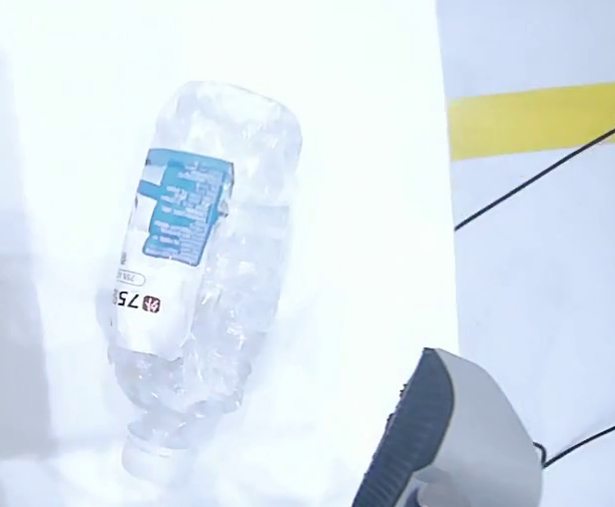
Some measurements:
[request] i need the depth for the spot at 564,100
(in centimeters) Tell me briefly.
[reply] In this image, the depth of the spot at 564,100 is roughly 95.1cm.
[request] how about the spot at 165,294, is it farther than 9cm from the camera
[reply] yes
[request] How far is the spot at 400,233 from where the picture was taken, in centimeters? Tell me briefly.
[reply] Looking through the camera, the spot at 400,233 is about 26.4cm away.
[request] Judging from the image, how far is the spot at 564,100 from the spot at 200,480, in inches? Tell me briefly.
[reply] The vector from the spot at 564,100 to the spot at 200,480 has a length of 36.6in.
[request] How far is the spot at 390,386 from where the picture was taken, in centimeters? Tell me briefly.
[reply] The spot at 390,386 sits 25.7cm from the camera.
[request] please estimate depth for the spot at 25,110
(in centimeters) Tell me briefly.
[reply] The range from the camera to the spot at 25,110 is 25.6cm.
